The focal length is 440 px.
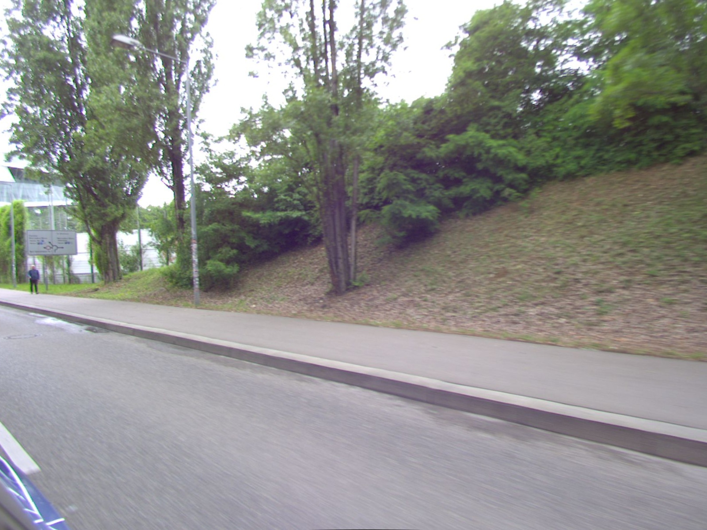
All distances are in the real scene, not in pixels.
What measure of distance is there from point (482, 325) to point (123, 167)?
78.3 ft

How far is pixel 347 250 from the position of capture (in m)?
13.4

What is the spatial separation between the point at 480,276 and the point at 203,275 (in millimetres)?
11255

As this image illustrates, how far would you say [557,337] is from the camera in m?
7.42

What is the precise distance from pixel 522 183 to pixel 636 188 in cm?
326

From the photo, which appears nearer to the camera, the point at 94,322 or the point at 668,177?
the point at 668,177

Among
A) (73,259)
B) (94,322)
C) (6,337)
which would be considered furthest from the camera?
(73,259)

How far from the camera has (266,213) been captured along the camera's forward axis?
18.1 m

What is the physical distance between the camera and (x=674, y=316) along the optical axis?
7349 millimetres

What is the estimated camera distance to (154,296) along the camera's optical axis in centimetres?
2051

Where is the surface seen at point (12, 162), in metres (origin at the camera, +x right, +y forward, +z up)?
(-18.03, 23.97, 5.26)

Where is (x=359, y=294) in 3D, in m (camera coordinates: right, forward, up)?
(0.18, 12.75, -0.84)

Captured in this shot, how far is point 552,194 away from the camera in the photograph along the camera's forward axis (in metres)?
13.2

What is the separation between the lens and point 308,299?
13.5 metres

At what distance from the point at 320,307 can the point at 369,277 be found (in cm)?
180

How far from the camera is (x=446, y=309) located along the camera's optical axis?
1028cm

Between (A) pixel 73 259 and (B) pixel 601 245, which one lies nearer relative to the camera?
(B) pixel 601 245

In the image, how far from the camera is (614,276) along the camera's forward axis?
9099 millimetres

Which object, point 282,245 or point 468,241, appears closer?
point 468,241

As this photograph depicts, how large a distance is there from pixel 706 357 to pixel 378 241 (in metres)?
11.0

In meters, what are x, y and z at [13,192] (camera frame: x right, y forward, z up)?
(-27.08, 36.12, 5.59)

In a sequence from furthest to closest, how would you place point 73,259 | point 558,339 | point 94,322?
1. point 73,259
2. point 94,322
3. point 558,339

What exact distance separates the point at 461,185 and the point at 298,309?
22.5 ft
